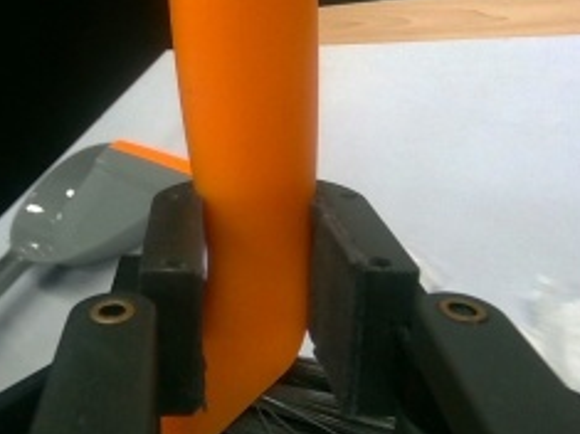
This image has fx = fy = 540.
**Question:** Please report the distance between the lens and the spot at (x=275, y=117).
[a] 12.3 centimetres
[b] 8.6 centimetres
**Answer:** b

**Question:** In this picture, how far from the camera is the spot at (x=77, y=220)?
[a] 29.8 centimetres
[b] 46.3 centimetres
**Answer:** b

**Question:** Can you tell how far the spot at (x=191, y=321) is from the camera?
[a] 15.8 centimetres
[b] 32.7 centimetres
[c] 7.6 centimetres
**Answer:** c

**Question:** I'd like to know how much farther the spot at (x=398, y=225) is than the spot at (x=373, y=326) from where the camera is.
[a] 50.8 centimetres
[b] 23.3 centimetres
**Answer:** b

